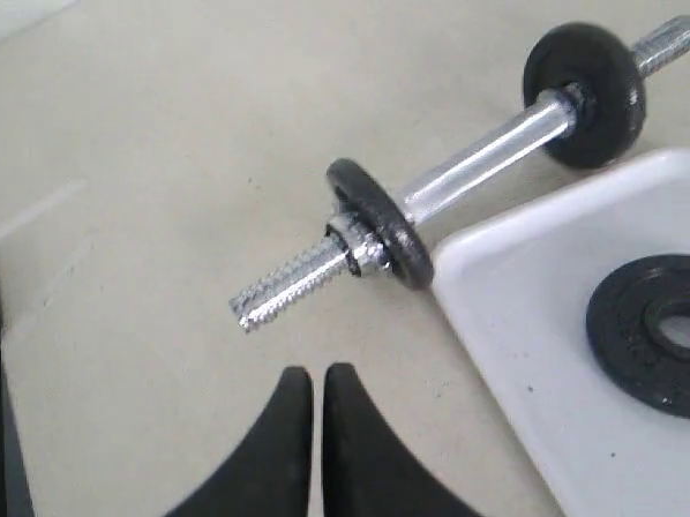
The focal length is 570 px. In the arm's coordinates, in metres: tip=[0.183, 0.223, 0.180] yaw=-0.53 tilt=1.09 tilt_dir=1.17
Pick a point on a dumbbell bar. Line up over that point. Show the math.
Dumbbell bar: pixel (583, 80)
Going straight down, the gripper lands: below the image
Error right in the image ≈ 0.140 m
Error up in the image ≈ 0.258 m
Image right, in the arm's axes = (cos(yaw), sin(yaw)) = (cos(-0.53), sin(-0.53)) = (0.863, -0.506)
Image up, in the arm's axes = (-sin(yaw), cos(yaw)) = (0.506, 0.863)
Move = error right × image right + error up × image up = 0.140 × (0.863, -0.506) + 0.258 × (0.506, 0.863) = (0.251, 0.152) m
Target = tip + move = (0.183, 0.223) + (0.251, 0.152) = (0.434, 0.375) m
Distance to move = √(0.251² + 0.152²) = 0.293 m
Lined up to begin with (within 0.02 m)? 0.293 ≥ 0.02, so no
